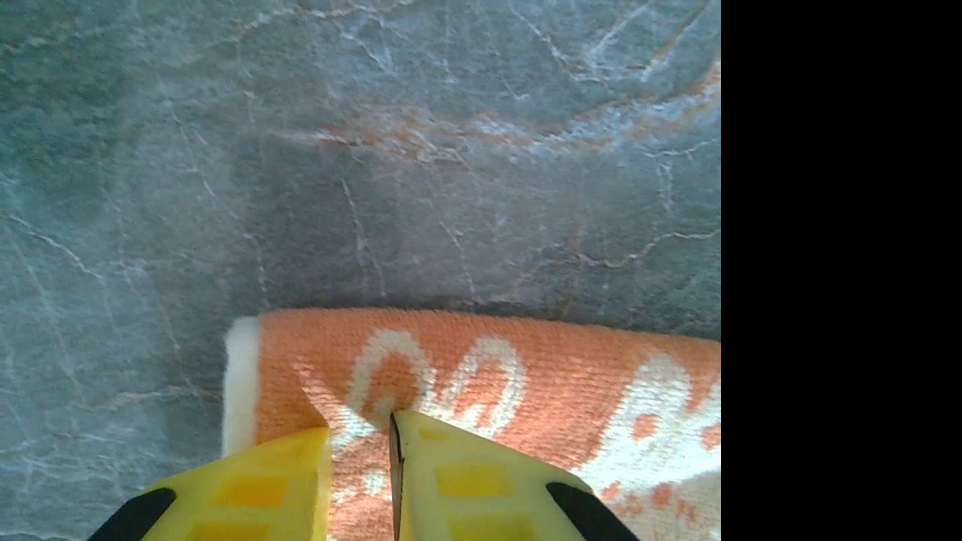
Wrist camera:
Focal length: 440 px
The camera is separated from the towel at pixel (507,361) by 9.6 cm.
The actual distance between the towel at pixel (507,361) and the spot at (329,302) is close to 4.1 cm.
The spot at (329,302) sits 9.8 cm from the camera.
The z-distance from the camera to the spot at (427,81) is 9.0 cm.
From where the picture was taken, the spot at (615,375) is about 10.0 cm away.
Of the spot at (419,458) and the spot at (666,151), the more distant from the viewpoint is the spot at (666,151).
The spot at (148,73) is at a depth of 8.4 cm.
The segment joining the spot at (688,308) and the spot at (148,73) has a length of 13.3 cm.
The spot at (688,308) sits 10.9 cm from the camera.
